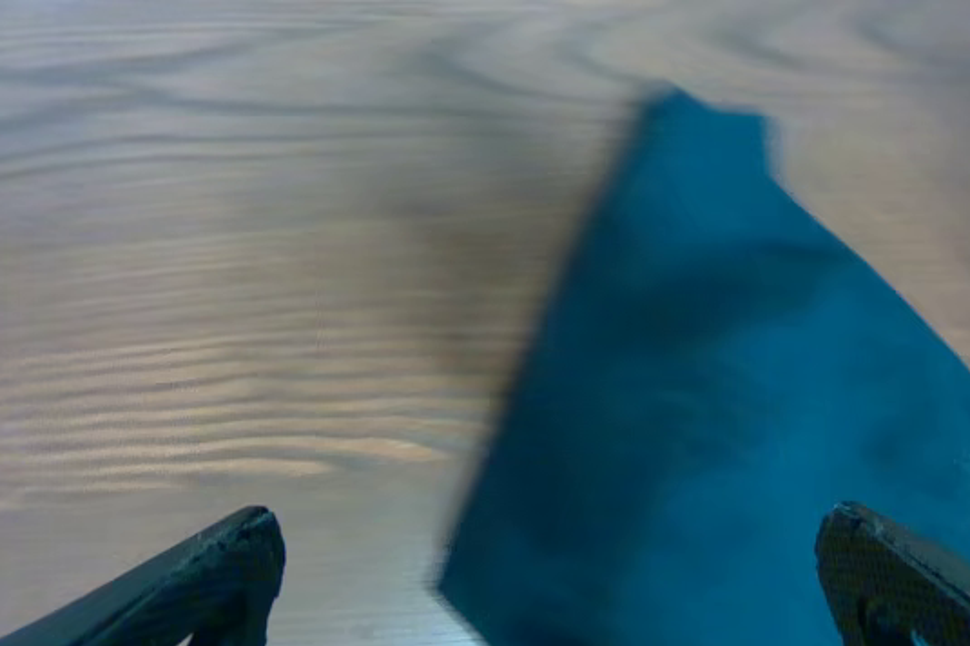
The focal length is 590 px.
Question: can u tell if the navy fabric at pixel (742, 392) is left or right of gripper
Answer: I'm going with right.

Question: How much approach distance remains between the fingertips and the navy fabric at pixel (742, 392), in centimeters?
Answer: About 20.3 centimeters along the axis.

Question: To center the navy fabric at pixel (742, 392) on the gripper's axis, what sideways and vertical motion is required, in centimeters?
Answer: Shift 10.4 centimeters right and 10.1 centimeters down.

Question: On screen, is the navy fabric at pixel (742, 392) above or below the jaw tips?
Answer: In the picture, the navy fabric at pixel (742, 392) is above the jaw tips.

